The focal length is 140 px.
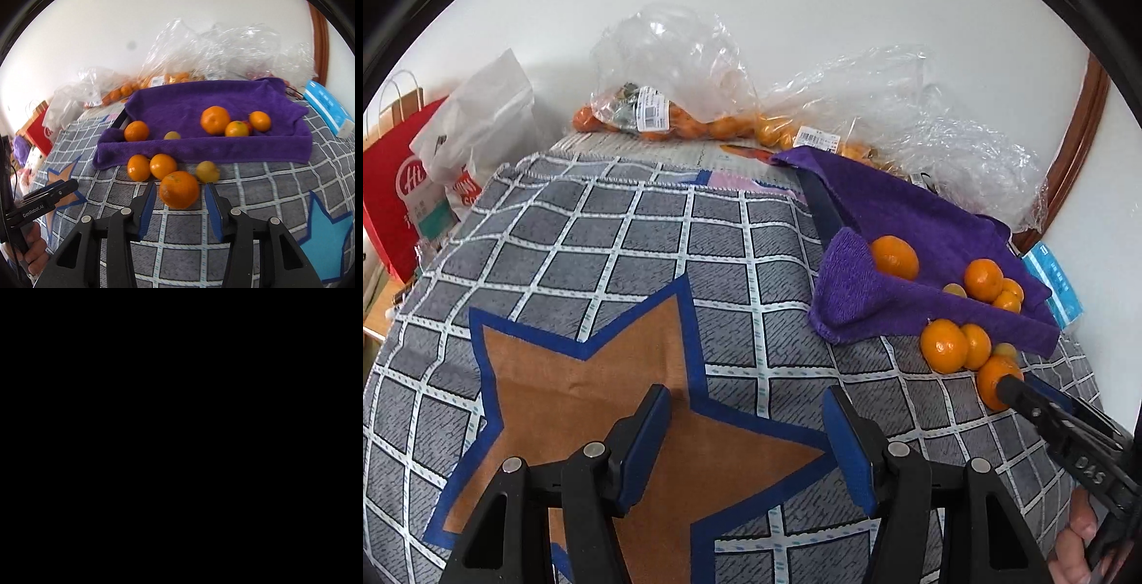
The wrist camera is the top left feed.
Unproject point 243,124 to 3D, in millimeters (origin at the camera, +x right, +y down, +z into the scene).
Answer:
(84, -36, 165)

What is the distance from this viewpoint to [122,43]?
0.348 meters

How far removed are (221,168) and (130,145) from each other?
123mm

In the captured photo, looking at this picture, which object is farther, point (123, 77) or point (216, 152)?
point (123, 77)

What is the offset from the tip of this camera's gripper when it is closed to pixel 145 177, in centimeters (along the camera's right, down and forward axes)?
(-4.4, -0.5, 3.3)

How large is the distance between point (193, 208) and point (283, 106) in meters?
0.238

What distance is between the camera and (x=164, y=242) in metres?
0.113

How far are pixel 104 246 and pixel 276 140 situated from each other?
0.780 ft

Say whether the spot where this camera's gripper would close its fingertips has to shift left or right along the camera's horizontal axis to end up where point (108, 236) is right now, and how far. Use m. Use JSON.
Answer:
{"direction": "left", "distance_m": 0.037}

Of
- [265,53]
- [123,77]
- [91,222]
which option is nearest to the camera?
[91,222]

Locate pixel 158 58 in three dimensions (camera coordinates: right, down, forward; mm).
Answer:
(-64, -279, 336)

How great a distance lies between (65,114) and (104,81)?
0.889ft

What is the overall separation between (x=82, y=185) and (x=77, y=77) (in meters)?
0.321

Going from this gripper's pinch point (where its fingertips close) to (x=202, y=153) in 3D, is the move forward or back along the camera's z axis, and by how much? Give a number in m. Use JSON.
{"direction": "forward", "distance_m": 0.032}

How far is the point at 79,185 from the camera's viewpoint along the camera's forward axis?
0.582 feet

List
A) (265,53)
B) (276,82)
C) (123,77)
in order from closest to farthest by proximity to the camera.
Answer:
(265,53)
(276,82)
(123,77)

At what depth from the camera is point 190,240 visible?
112mm

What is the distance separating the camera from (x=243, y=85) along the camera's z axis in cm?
26.9

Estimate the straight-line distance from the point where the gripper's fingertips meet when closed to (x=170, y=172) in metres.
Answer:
0.030

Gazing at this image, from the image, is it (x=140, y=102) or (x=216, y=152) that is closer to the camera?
(x=216, y=152)

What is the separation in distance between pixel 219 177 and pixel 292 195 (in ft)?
0.324

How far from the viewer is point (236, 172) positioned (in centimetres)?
15.9

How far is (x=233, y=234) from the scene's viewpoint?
62mm

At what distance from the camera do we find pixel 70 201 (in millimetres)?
156

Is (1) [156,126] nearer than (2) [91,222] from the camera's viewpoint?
No

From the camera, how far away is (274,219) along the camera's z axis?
0.062 m

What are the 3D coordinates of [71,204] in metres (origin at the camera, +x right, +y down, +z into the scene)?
(-0.173, 0.084, 0.152)
